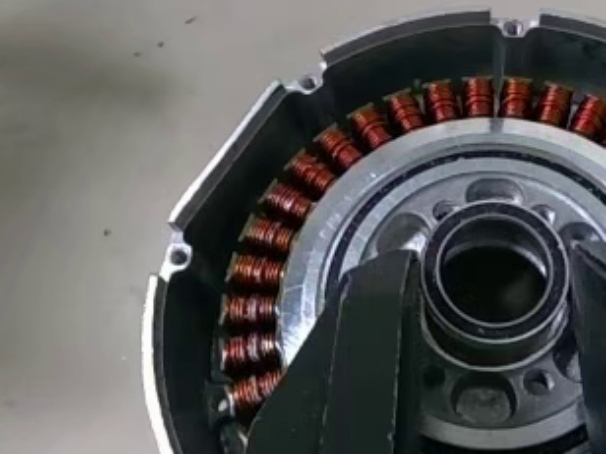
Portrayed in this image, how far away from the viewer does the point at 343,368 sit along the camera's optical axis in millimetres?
72

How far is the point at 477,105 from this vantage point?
11.9 centimetres

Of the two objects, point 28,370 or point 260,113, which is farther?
point 28,370

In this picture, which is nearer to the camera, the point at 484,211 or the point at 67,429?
the point at 484,211

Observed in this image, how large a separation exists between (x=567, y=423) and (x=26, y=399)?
0.299 ft

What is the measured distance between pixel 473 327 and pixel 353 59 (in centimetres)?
4.6

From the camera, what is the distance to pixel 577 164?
11.1 centimetres

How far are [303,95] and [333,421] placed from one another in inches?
2.51

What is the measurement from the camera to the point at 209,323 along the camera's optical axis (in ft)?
0.376

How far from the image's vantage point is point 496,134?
0.116 metres

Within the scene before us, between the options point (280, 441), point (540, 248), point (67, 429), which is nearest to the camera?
point (280, 441)

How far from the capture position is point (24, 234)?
0.504ft

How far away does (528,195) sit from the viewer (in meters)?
0.110

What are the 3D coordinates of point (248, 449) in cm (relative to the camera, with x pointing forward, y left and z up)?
(6.6, 0.4, -1.9)

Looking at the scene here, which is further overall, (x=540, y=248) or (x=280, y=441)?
(x=540, y=248)

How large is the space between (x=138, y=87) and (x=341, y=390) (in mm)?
109

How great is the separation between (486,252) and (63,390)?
0.252 feet

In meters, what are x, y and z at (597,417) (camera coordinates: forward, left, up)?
(0.086, -0.034, -0.022)

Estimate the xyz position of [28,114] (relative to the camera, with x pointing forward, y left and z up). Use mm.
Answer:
(165, 55, 23)

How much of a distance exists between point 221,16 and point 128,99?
2.6cm

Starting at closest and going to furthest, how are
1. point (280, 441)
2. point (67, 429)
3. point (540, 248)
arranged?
point (280, 441)
point (540, 248)
point (67, 429)

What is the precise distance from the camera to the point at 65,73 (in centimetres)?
16.8

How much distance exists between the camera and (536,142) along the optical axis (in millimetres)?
114
